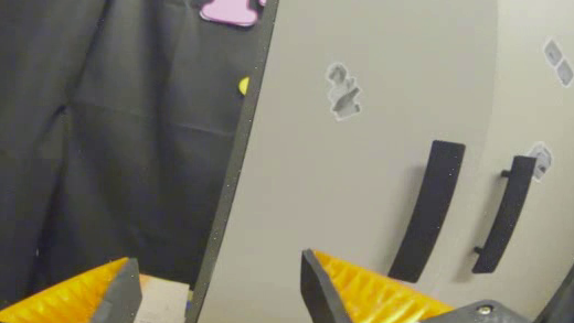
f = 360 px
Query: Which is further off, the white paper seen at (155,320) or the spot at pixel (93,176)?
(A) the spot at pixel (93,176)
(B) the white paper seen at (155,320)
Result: A
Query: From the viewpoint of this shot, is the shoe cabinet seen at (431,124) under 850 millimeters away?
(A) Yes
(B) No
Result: A
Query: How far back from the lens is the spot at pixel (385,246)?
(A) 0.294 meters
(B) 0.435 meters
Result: B
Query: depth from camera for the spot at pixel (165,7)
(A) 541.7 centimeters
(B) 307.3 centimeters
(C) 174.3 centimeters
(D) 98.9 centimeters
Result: D
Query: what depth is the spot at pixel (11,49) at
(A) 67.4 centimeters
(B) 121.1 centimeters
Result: A
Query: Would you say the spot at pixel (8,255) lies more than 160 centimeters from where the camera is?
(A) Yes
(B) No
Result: B
